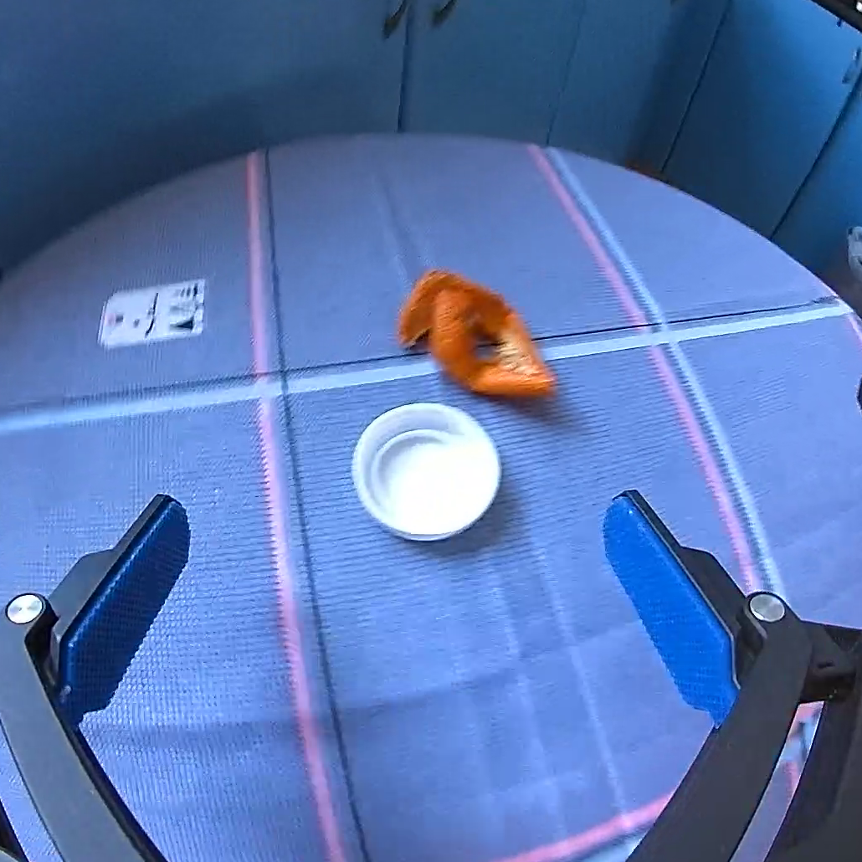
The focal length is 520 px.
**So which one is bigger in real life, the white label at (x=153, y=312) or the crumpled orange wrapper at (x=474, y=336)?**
the crumpled orange wrapper

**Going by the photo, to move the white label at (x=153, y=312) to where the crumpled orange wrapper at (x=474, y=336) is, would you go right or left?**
right

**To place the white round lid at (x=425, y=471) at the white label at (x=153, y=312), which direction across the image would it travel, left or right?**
left

